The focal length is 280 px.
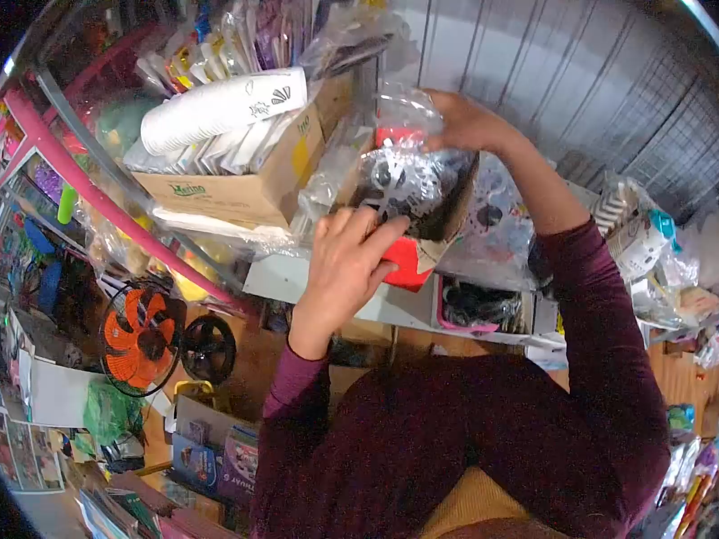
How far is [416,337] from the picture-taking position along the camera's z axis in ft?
4.86

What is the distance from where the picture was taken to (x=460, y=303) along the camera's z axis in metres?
0.63

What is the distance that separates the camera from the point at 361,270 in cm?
26.1

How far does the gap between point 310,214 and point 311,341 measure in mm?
192

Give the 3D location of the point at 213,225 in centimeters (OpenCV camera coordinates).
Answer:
(-25.1, -7.6, 42.3)

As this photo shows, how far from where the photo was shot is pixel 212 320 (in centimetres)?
143.3

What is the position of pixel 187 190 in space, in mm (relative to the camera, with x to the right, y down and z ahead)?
(-247, -113, 327)

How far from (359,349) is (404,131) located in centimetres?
88.8

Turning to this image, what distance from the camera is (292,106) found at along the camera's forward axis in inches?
10.45

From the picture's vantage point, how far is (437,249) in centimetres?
26.7

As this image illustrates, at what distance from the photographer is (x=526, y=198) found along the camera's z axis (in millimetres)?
273

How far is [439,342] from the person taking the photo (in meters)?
1.41

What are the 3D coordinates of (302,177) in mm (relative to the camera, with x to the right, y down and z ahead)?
(-84, -134, 382)

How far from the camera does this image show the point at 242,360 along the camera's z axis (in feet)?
4.55
